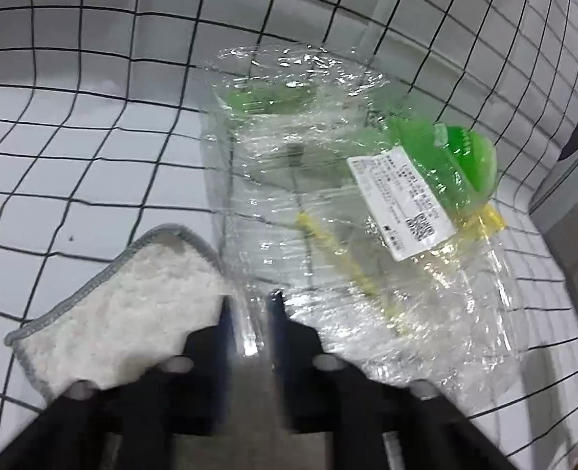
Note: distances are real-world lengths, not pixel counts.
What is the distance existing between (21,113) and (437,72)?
36.2 cm

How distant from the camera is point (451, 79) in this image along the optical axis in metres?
0.239

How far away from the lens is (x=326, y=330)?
14.5 centimetres

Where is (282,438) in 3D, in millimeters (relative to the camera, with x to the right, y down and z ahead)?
(0, 83, 110)

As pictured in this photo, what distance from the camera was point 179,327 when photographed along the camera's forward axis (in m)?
0.124

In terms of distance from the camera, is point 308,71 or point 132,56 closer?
point 132,56

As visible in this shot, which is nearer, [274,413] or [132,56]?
[274,413]

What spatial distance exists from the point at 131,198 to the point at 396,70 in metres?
0.227

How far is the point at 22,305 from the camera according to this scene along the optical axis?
10.6 cm

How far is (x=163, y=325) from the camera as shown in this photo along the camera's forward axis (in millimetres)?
123

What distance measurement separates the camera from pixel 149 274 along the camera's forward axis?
0.126 m

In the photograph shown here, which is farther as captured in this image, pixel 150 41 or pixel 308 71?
pixel 308 71

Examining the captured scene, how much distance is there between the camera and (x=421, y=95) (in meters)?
0.250

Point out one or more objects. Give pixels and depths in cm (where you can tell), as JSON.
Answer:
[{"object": "clear plastic bag", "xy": [348, 237]}, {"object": "white cloth", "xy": [129, 313], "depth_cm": 11.8}]

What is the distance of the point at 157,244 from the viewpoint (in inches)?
4.92

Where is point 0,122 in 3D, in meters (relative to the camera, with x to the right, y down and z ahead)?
(-0.234, -0.093, 0.164)

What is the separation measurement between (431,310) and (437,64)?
0.204m

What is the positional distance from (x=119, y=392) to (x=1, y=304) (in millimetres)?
101
